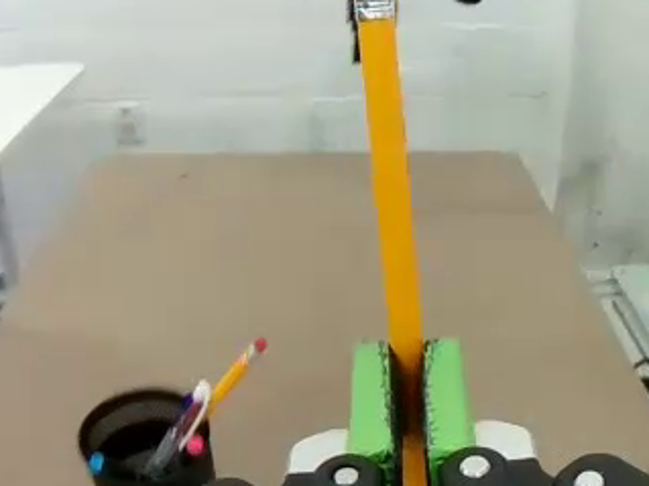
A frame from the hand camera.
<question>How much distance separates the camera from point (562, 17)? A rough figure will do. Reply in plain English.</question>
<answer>Its depth is about 176 cm.</answer>
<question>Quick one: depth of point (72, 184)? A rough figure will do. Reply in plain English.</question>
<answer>Somewhere near 208 cm.</answer>
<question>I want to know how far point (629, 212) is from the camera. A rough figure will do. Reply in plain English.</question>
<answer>About 199 cm from the camera.</answer>
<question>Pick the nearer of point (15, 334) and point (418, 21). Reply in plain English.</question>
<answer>Point (15, 334) is nearer the lens.</answer>
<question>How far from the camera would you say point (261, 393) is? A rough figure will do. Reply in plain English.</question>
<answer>I'd estimate 60 cm.</answer>
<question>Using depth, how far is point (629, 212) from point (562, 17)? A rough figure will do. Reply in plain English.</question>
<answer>Best guess: 61 cm.</answer>
